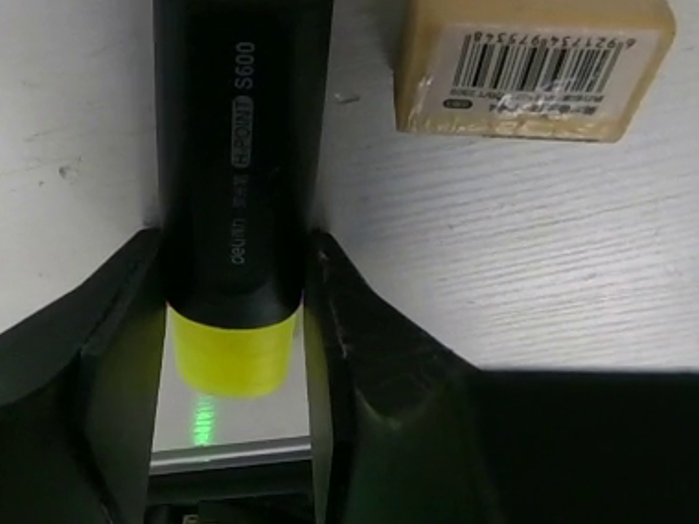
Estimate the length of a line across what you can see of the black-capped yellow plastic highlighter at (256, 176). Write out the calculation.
Real size ≈ 2.5 cm
Opposite edges: (160, 176), (315, 176)
Size in the image = 315 - 160 = 155 px
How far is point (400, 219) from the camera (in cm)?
14.1
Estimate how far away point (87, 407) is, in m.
0.087
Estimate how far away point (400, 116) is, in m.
0.105
